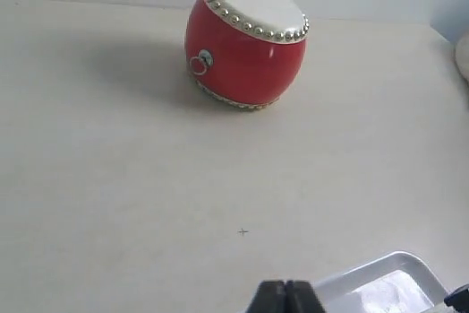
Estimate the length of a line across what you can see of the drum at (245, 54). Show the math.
Real size: about 12.9 cm
Edges: (186, 54), (303, 54)
Apparent size = 303 - 186 = 117 px
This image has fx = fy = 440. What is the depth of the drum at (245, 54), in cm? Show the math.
Distance from the camera = focal length * real size / apparent size = 440 * 12.9 / 117 = 48.5 cm
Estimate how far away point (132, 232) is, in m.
0.354
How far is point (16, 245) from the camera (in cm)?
31.4
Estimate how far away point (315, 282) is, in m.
0.383
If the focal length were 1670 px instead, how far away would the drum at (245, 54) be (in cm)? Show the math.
Distance from the camera = focal length * real size / apparent size = 1670 * 12.9 / 117 = 184.1 cm
